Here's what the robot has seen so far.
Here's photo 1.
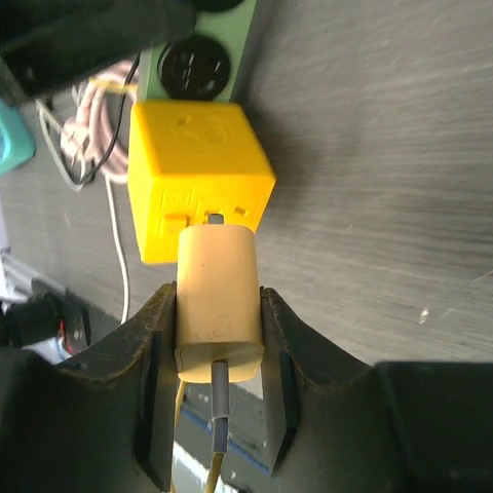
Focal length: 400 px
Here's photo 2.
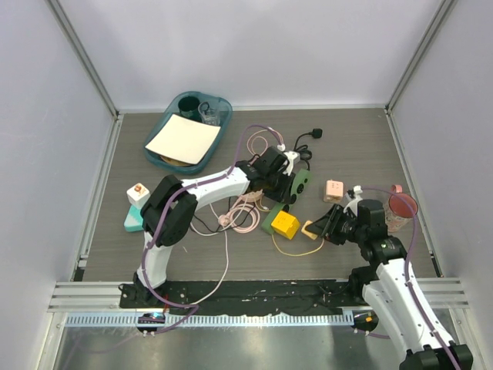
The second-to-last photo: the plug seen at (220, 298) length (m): 0.044
